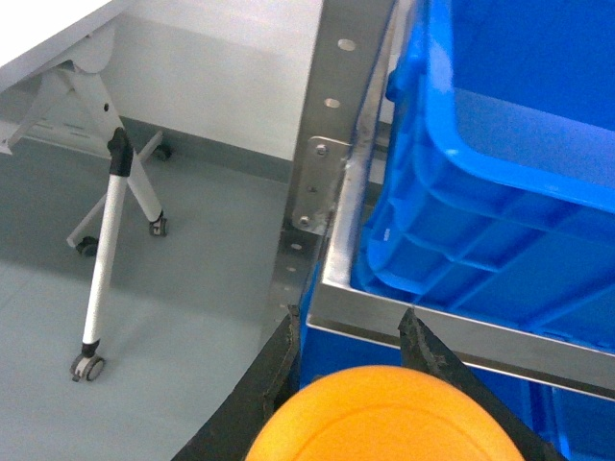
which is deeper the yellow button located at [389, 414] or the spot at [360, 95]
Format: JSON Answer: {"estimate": "spot at [360, 95]"}
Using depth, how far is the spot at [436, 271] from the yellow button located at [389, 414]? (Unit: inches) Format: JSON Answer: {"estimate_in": 8}
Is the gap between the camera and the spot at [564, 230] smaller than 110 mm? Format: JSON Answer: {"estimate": false}
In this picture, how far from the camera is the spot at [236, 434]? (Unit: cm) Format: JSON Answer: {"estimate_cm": 6}
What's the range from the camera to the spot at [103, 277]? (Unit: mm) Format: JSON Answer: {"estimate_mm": 850}
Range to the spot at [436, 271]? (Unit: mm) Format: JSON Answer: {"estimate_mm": 254}
